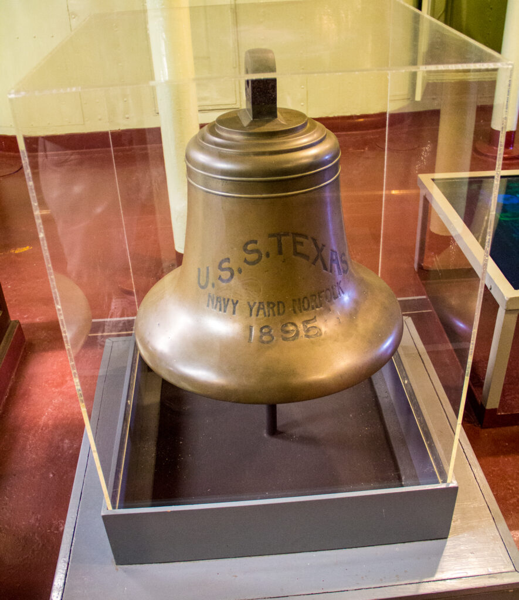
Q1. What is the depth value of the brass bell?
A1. Its depth is about 1.57 metres.

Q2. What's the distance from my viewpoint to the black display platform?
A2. It's 1.98 metres away.

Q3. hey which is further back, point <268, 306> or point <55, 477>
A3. The more distant is point <55, 477>.

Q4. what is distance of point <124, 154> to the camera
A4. About 2.05 metres from the camera.

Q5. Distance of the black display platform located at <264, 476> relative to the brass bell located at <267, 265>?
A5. They're about 0.58 metres apart.

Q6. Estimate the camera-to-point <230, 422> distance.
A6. 2.15 metres from the camera.

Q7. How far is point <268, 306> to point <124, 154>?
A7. About 0.62 metres, straight-line.

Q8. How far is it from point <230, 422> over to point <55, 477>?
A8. That's roughly 0.71 metres.

